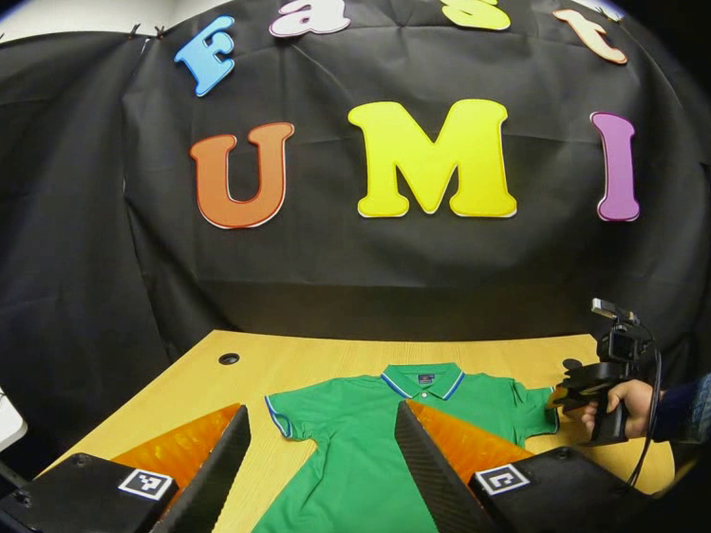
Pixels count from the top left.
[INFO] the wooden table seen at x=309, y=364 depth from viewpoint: 63.4 cm.
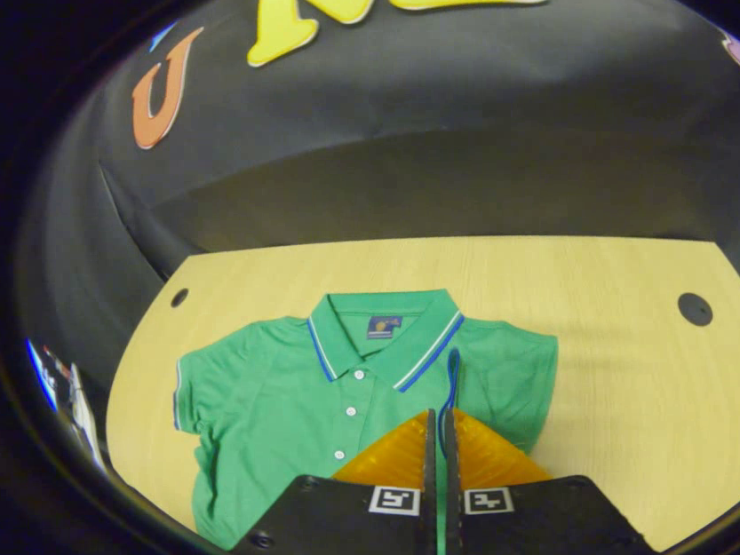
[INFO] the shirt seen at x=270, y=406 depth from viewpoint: 25.6 cm.
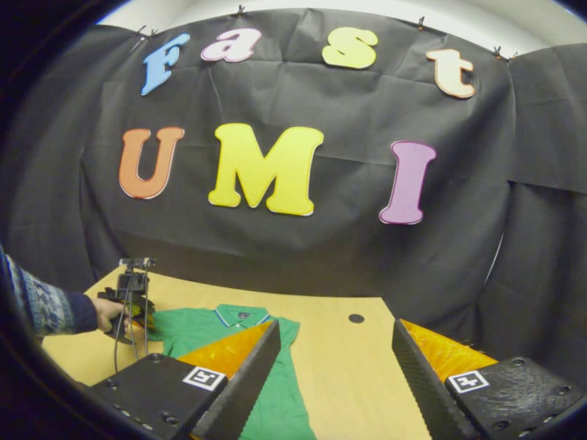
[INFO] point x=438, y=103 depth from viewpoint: 63.1 cm.
